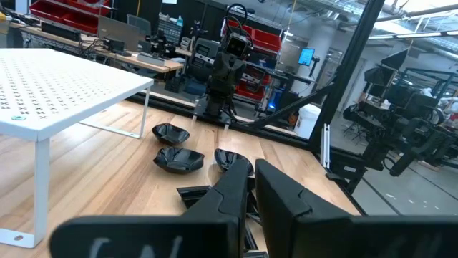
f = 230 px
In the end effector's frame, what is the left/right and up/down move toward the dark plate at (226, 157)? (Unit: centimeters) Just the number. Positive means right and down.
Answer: (-2.1, 17.4)
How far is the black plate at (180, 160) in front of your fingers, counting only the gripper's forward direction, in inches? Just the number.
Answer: 11.7
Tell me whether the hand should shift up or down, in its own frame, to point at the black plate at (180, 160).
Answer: down
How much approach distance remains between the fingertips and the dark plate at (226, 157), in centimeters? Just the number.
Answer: 37.0
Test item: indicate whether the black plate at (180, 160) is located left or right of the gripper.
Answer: left
